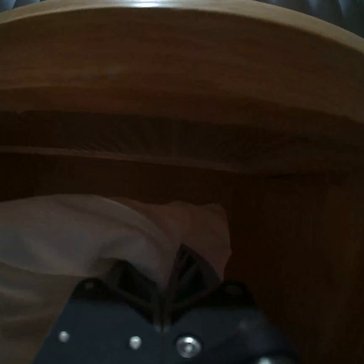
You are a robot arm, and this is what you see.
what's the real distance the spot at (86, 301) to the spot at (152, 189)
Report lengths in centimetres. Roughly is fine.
Around 26 cm, point to point.
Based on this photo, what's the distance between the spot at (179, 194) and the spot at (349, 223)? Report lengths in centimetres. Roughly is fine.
It comes to 24 cm.
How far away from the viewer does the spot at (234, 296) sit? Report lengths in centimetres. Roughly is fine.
Somewhere near 7 cm.
